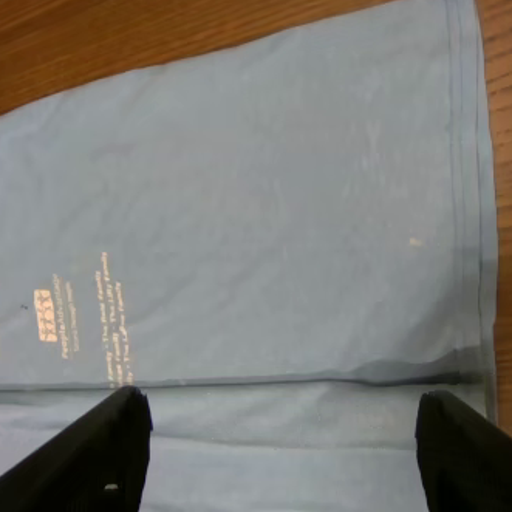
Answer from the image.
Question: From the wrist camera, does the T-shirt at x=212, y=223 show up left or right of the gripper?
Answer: Left.

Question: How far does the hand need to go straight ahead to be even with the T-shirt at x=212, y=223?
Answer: 245 millimeters.

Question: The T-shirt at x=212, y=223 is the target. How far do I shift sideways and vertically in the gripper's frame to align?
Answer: Left: 49 millimeters, down: 67 millimeters.

